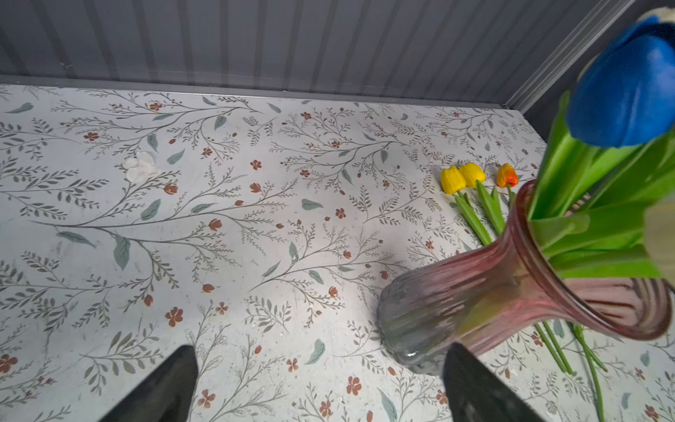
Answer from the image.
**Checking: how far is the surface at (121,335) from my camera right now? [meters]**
0.249 m.

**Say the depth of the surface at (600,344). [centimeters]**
43.4 cm.

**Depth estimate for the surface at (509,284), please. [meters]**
0.196 m.

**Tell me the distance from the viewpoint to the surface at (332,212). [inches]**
15.7 in.

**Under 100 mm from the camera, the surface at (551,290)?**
No.

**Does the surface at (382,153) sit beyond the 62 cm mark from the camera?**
No.

